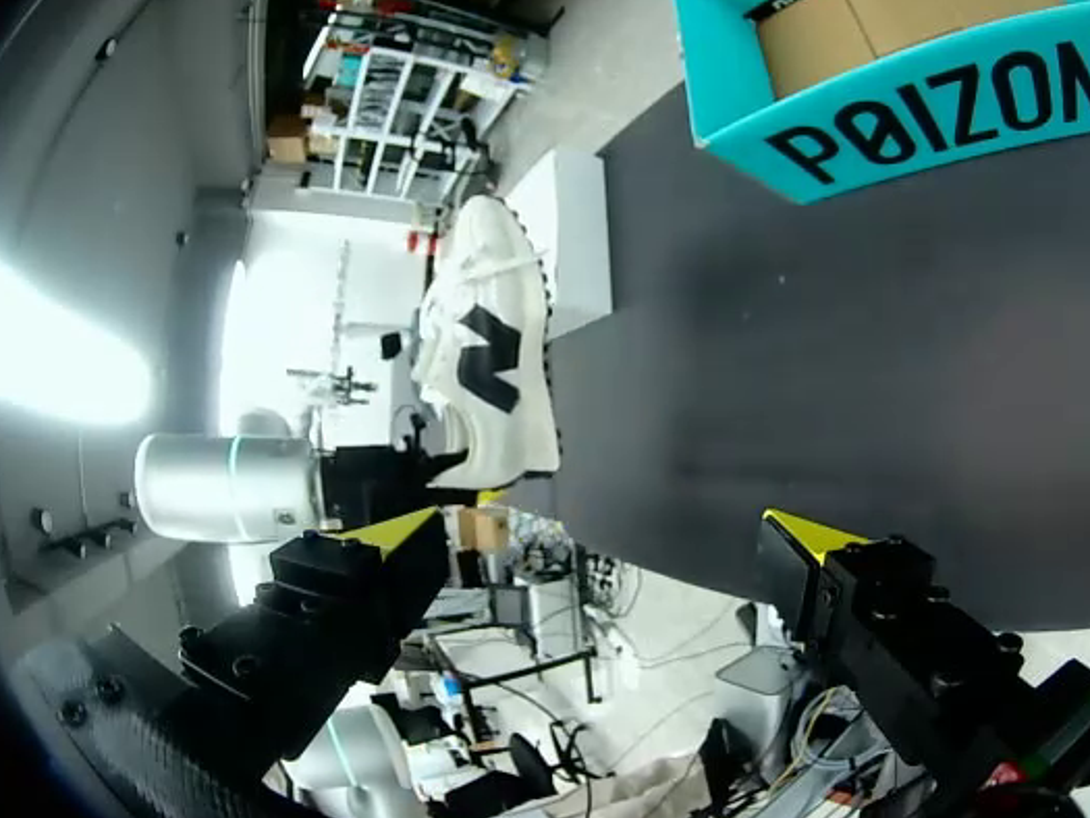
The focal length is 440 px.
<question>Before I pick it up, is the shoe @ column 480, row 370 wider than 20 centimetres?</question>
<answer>No</answer>
